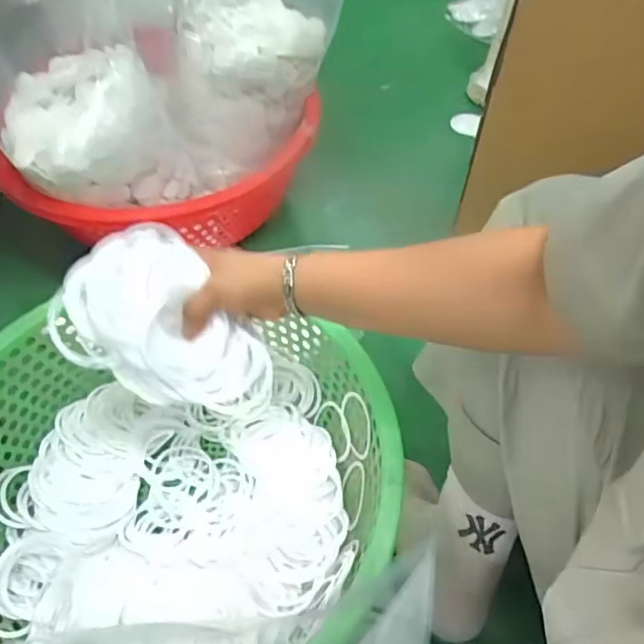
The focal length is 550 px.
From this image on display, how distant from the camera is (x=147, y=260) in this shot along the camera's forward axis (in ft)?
1.415

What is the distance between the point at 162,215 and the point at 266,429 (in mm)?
290

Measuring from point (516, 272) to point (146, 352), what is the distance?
274 millimetres

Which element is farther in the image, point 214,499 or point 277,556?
point 214,499

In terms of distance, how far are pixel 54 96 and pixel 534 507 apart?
699 mm

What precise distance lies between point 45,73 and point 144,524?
555mm

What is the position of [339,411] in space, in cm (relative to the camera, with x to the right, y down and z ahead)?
(1.9, 9.8, 60.1)

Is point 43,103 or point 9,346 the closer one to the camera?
point 9,346

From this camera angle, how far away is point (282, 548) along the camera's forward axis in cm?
51.6

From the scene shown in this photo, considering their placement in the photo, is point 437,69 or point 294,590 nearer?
point 294,590

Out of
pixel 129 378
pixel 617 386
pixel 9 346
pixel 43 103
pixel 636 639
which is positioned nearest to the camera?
pixel 636 639

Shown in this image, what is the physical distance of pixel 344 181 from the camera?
1093mm

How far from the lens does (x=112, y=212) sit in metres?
0.663

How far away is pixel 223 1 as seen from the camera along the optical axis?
0.756 m

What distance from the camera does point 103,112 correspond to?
2.066ft

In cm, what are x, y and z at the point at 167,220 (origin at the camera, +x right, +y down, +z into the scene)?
(-19.3, -12.8, 69.0)

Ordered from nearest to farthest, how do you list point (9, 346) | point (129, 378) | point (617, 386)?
point (617, 386) < point (129, 378) < point (9, 346)

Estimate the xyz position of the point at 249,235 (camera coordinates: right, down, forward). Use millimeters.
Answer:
(-111, -131, 837)

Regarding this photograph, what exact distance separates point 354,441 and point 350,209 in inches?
26.06

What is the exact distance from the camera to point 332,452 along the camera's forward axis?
60.1cm

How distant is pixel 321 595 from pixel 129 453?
26.3 cm

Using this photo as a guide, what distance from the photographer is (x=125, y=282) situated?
420 mm

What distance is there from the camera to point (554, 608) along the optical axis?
271 millimetres
